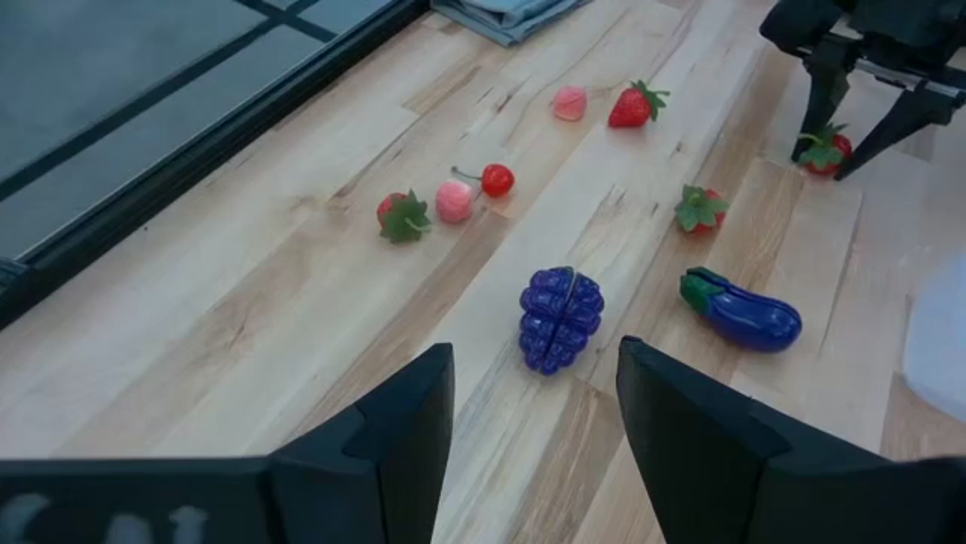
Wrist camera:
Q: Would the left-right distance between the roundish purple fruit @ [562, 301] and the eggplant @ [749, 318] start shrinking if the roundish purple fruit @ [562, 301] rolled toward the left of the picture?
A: no
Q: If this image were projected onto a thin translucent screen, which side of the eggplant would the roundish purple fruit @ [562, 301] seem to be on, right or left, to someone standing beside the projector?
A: left
